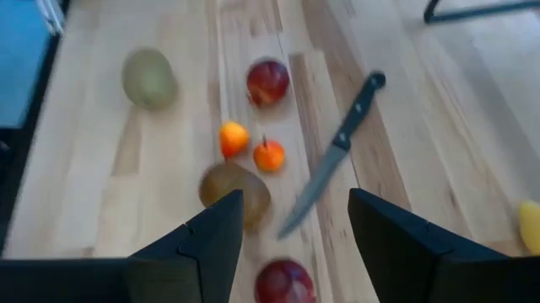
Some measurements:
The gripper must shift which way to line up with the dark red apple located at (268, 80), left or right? left
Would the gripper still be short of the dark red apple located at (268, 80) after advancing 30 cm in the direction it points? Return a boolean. false
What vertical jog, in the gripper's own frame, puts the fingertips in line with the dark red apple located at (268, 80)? up 2.6 cm
